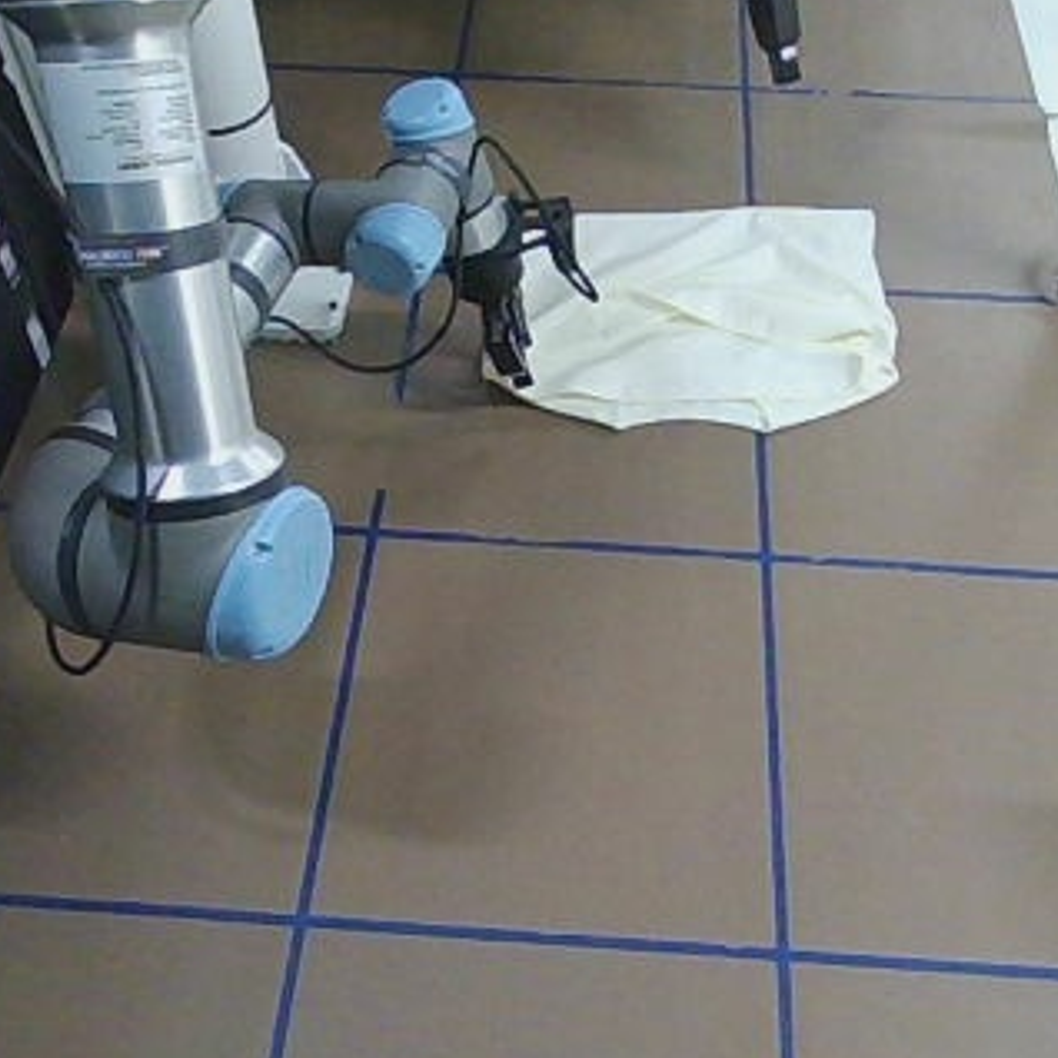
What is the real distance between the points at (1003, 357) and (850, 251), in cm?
22.0
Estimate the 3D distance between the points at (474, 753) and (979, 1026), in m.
0.473
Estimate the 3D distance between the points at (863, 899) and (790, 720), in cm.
17.4
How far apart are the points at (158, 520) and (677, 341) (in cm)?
79.6
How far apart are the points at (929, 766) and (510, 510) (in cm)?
47.8
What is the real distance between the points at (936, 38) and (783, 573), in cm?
101.2
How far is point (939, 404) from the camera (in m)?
1.362
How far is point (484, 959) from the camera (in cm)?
100.4
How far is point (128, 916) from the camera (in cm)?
102.4
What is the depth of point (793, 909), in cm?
103.2
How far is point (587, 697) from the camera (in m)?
1.144
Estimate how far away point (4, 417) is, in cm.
136.8
